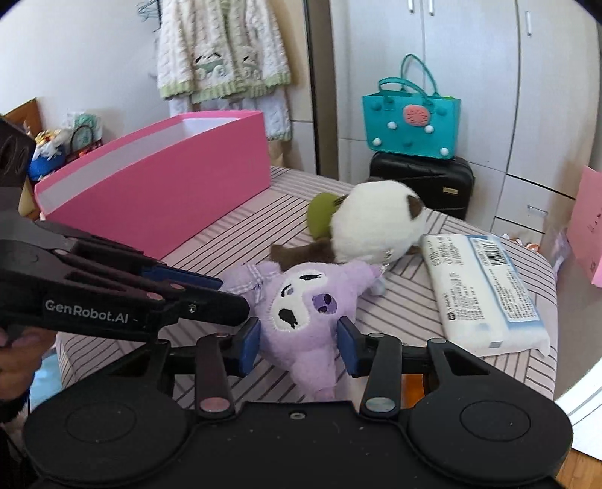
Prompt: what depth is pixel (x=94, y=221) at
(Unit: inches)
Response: Roughly 8.0 inches

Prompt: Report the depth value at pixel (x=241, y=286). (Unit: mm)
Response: Roughly 165 millimetres

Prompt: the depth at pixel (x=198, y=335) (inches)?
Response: Roughly 8.0 inches

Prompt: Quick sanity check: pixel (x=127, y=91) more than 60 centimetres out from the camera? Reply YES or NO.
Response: YES

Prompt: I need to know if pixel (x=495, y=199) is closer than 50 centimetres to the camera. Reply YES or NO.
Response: NO

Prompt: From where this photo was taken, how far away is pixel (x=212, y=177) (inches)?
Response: Roughly 11.9 inches

